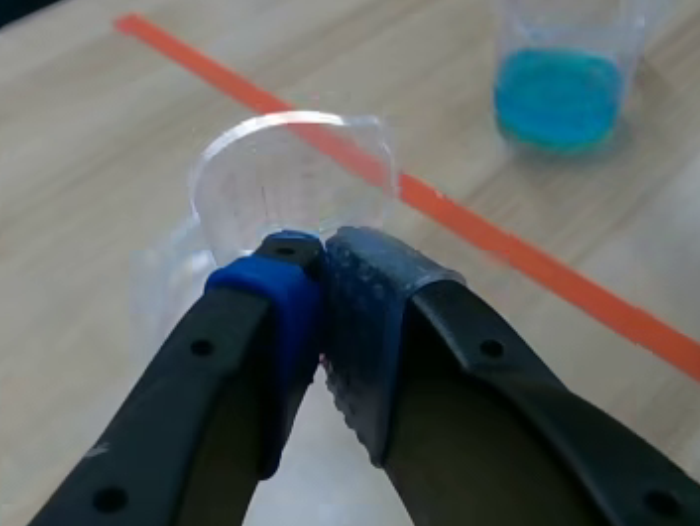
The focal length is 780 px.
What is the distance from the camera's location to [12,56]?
582mm

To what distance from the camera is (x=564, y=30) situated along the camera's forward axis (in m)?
0.511

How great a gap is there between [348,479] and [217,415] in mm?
292

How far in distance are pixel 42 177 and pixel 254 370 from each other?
45.1 centimetres

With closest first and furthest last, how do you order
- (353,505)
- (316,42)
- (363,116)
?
(353,505), (363,116), (316,42)

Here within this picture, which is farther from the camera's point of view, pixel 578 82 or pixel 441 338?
pixel 578 82

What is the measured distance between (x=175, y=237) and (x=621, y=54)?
0.893 ft

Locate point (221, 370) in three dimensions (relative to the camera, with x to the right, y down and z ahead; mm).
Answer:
(-12, 10, 71)

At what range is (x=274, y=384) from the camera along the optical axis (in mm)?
86

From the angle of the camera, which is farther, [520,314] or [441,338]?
[520,314]

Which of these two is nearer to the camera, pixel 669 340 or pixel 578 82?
pixel 669 340

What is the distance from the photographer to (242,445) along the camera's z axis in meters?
0.076

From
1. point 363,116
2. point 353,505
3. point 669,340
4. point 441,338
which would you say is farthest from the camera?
point 363,116

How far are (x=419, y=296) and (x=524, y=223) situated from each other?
0.376 m

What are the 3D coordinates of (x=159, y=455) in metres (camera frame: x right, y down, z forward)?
(-0.015, 0.015, 0.059)

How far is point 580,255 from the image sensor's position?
0.431m

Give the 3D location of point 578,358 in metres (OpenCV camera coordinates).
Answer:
(0.108, 0.045, 0.387)

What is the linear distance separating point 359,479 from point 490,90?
295mm

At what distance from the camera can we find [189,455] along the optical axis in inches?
2.33

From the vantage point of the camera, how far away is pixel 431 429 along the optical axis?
8.0 cm

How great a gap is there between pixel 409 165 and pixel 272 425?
1.327 feet

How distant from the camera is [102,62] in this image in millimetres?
571

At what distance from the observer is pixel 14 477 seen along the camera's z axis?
0.345m
